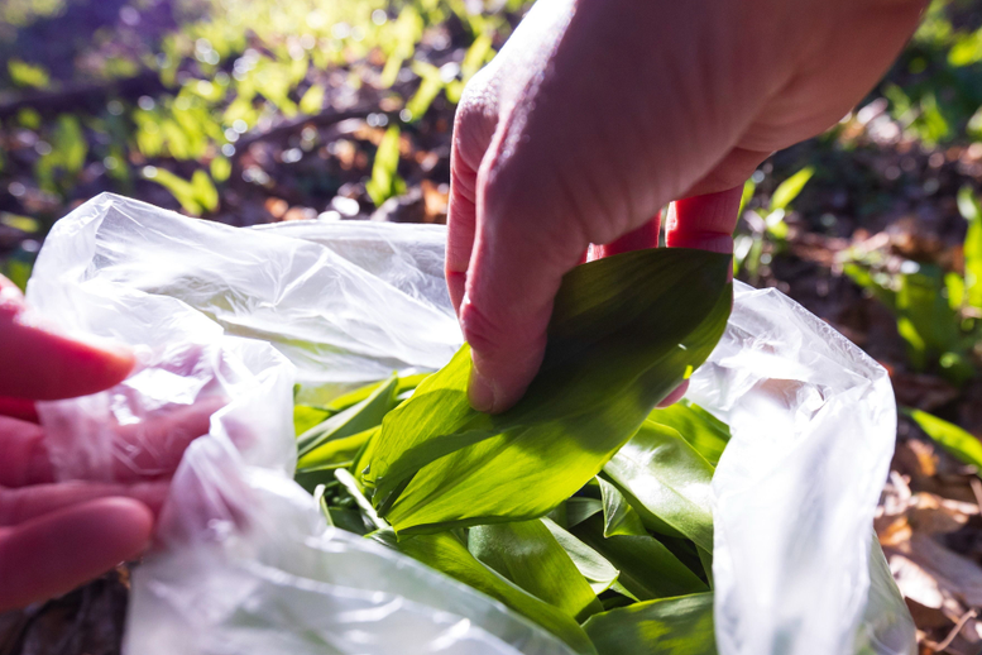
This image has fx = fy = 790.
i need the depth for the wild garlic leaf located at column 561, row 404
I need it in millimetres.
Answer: Close to 243mm.
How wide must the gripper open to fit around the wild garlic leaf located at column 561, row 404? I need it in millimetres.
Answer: It's about 55mm across.
